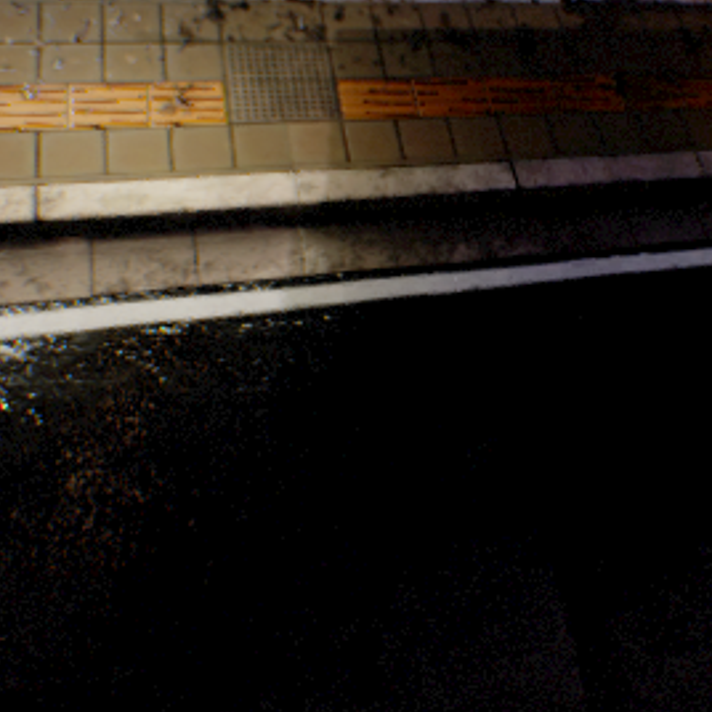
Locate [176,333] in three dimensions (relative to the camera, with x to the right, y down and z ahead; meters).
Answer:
(-0.94, -0.15, 4.95)

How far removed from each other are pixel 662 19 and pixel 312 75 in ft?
9.23

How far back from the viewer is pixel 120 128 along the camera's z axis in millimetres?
5220

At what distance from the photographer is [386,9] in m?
5.82

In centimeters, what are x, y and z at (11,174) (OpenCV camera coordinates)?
(-184, -104, 504)

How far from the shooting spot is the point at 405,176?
525 centimetres

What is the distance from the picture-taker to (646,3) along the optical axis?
613cm

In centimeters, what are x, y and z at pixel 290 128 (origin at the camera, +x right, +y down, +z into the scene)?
(-39, -143, 533)

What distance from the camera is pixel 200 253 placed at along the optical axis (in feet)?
16.9

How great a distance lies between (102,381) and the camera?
4.82 metres

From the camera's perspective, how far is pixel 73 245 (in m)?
5.10

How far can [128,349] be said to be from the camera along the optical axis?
4.90 m

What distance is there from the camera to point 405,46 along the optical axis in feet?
18.7

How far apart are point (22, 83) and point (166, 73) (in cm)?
79
